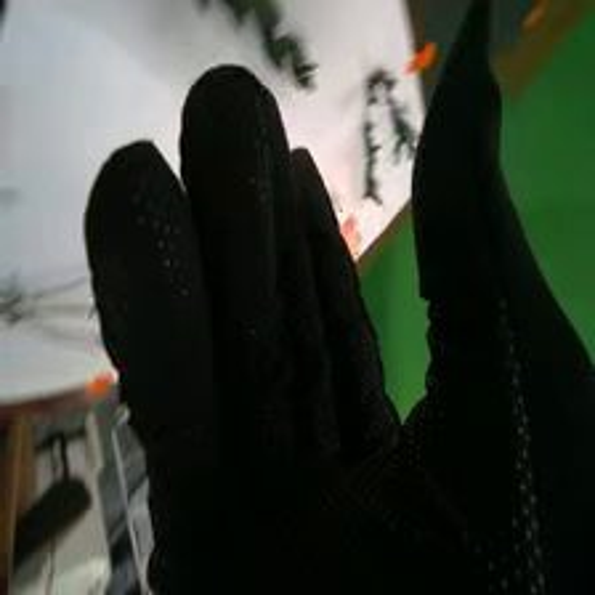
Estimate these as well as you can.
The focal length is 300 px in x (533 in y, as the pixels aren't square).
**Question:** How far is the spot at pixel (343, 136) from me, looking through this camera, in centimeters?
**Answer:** ~25.9 cm

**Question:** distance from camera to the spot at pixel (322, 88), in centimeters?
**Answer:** ~21.1 cm

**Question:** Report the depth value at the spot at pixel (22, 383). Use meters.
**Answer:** ~0.214 m

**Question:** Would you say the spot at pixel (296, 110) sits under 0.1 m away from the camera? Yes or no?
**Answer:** No

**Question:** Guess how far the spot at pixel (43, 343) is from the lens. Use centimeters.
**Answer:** ~20.4 cm

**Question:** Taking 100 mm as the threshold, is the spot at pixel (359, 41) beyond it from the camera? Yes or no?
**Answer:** Yes

